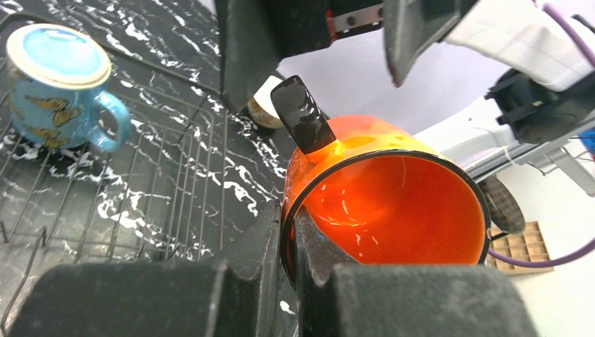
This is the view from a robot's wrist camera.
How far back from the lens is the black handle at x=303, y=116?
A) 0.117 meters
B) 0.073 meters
A
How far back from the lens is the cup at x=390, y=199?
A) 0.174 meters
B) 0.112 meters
A
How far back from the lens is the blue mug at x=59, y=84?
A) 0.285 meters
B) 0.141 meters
A
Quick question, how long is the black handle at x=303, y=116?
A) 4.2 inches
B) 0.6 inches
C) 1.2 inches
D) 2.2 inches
C
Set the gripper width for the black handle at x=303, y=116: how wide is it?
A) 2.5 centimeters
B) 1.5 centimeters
B
